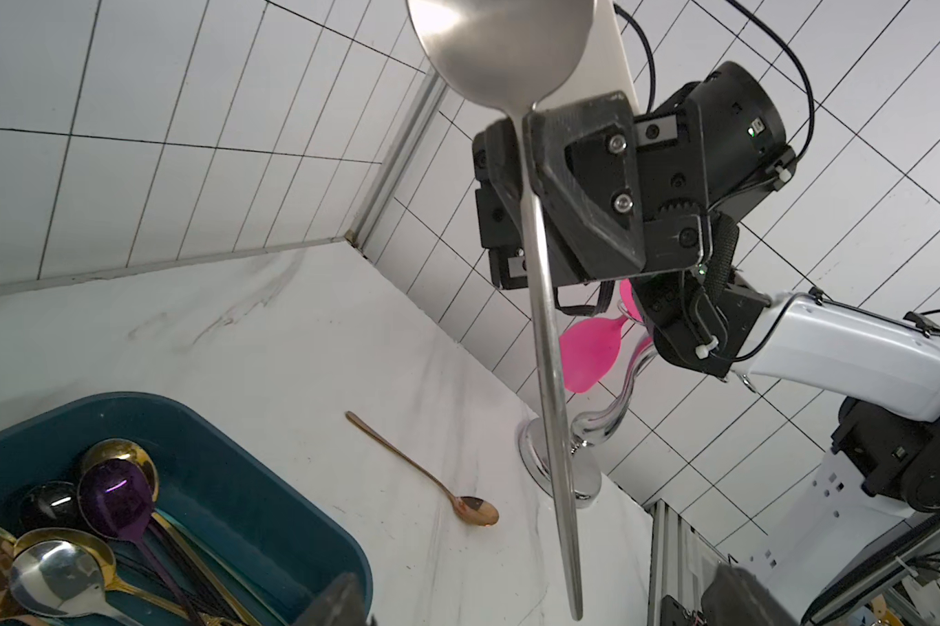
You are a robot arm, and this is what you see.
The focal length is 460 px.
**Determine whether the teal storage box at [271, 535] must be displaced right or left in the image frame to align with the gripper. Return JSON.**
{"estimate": "right"}

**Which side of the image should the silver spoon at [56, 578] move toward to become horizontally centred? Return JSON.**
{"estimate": "right"}

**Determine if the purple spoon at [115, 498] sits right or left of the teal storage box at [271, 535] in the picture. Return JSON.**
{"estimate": "left"}

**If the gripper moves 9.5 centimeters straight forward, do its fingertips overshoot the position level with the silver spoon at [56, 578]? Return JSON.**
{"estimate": false}

